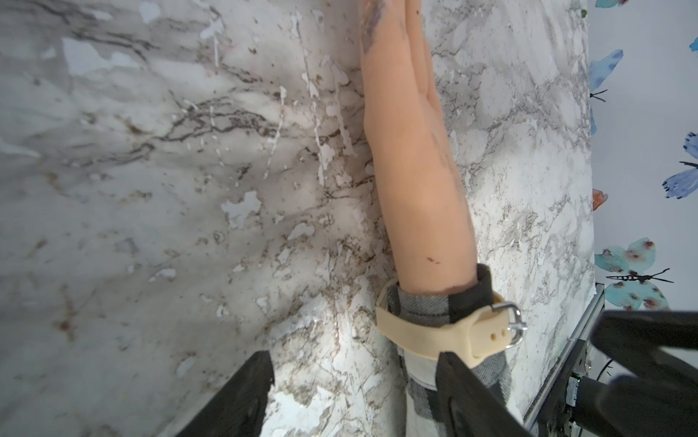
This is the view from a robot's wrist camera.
Along the viewing axis, pixel 615,156 lies beyond pixel 237,377 by 397 mm.
Of pixel 574,222 and pixel 88,46, the more remote from the camera is pixel 574,222.
From the look of it, pixel 283,382 is 112 mm from the camera.
When pixel 235,188 and pixel 361,160 are compared by distance to the camera, the closer is pixel 235,188.
As the crow flies, pixel 283,382 to pixel 237,377 is 43 mm.
Taking depth into account, pixel 235,188 and pixel 88,46 are 56 mm apart.
